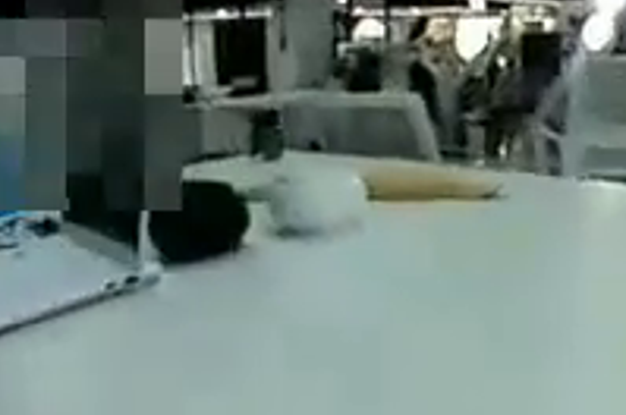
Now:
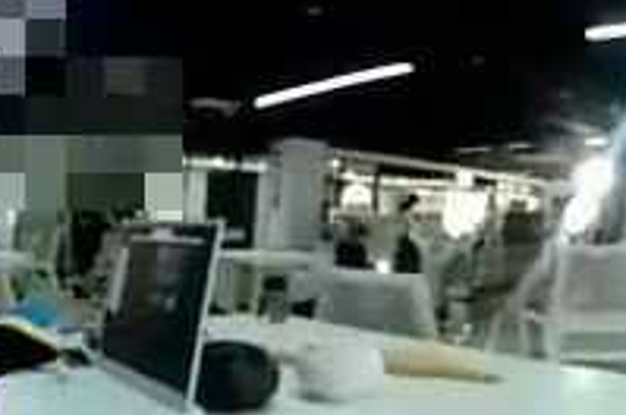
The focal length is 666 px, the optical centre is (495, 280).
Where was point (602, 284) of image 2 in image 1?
[621, 96]
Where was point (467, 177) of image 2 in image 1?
[479, 2]
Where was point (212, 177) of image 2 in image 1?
[218, 29]
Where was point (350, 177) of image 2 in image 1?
[360, 12]
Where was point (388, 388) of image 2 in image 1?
[373, 215]
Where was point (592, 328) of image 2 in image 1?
[613, 143]
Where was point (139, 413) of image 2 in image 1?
[91, 277]
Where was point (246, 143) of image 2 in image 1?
out of view
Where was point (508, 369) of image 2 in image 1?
[512, 185]
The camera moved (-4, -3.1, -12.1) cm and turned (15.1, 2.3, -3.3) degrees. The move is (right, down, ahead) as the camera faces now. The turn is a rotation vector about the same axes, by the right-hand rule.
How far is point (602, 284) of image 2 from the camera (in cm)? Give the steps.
Match in image 1: (621, 96)
Lens distortion: too large to triangulate
Estimated depth ≈ 285.5 cm
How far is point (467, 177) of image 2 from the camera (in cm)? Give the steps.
Match in image 1: (479, 2)
Lens distortion: too large to triangulate
Estimated depth ≈ 532.0 cm
